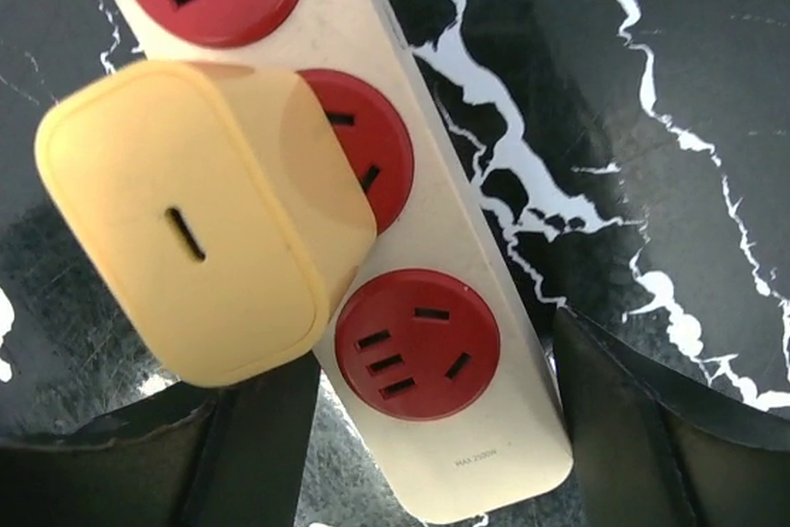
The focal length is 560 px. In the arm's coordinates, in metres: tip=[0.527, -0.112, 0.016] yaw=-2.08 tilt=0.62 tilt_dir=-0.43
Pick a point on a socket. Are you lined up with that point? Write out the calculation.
Socket: pixel (459, 392)
Going straight down, the gripper lands at: (436, 321)
Error right in the image ~ 0.007 m
Error up in the image ~ -0.004 m
Image right, in the arm's axes = (cos(yaw), sin(yaw)) = (cos(-2.08), sin(-2.08)) = (-0.487, -0.873)
Image up, in the arm's axes = (-sin(yaw), cos(yaw)) = (0.873, -0.487)
Move = error right * image right + error up * image up = 0.007 * (-0.487, -0.873) + (-0.004) * (0.873, -0.487) = (-0.007, -0.004) m
Target = tip + move = (0.527, -0.112) + (-0.007, -0.004) = (0.520, -0.116) m
Distance to move = sqrt((-0.007)**2 + (-0.004)**2) = 0.008 m
Lined up (within 0.02 m)? 0.008 < 0.02, so yes
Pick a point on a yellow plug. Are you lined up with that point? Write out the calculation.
Yellow plug: pixel (196, 222)
Going straight down, the gripper lands at: (436, 321)
Error right in the image ~ -0.025 m
Error up in the image ~ 0.042 m
Image right, in the arm's axes = (cos(yaw), sin(yaw)) = (cos(-2.08), sin(-2.08)) = (-0.487, -0.873)
Image up, in the arm's axes = (-sin(yaw), cos(yaw)) = (0.873, -0.487)
Move = error right * image right + error up * image up = -0.025 * (-0.487, -0.873) + 0.042 * (0.873, -0.487) = (0.049, 0.001) m
Target = tip + move = (0.527, -0.112) + (0.049, 0.001) = (0.576, -0.111) m
Distance to move = sqrt(0.049**2 + 0.001**2) = 0.049 m
Lined up (within 0.02 m)? 0.049 >= 0.02, so no
